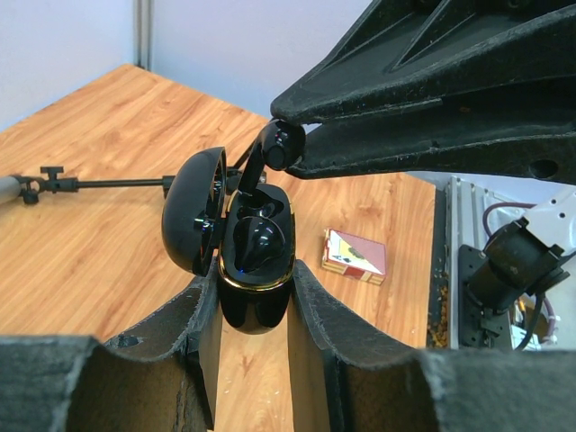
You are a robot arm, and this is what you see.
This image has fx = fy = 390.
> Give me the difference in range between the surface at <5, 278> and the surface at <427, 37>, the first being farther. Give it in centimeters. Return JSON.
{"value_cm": 30.2}
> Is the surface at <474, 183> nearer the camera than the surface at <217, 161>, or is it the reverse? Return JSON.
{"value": "surface at <217, 161>"}
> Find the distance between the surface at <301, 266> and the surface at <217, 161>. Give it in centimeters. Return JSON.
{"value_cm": 4.7}
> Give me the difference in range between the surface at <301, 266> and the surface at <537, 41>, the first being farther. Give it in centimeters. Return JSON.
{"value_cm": 3.6}
